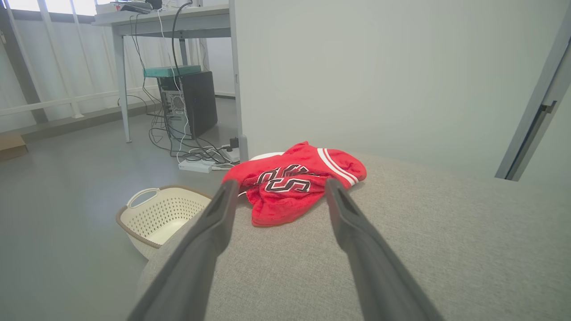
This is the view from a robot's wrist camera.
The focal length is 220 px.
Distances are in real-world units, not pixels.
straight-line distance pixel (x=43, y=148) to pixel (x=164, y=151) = 0.992 m
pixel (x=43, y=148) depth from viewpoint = 1.598 m
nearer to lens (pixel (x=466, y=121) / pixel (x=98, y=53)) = pixel (x=466, y=121)
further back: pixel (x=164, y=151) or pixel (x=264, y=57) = pixel (x=164, y=151)
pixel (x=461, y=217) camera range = 0.298 m
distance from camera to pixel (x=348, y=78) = 0.748 m
